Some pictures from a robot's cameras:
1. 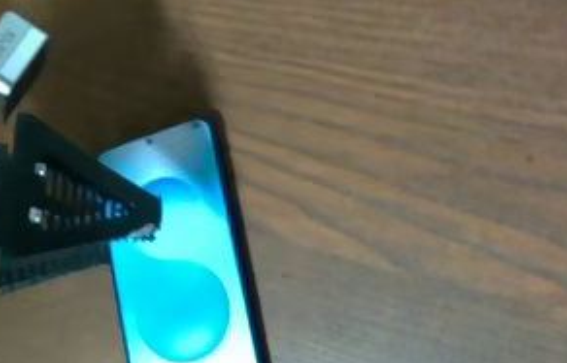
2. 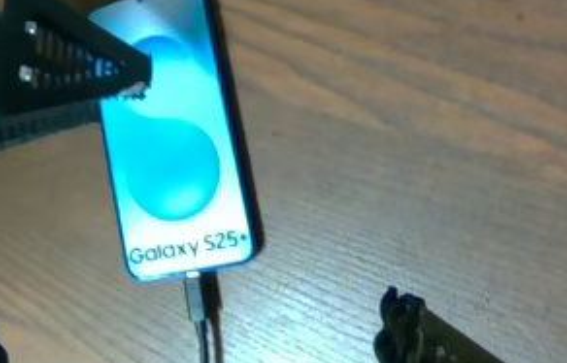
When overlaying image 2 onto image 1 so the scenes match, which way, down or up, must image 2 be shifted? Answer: down
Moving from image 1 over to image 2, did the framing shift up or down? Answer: down
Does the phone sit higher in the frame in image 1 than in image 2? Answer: no
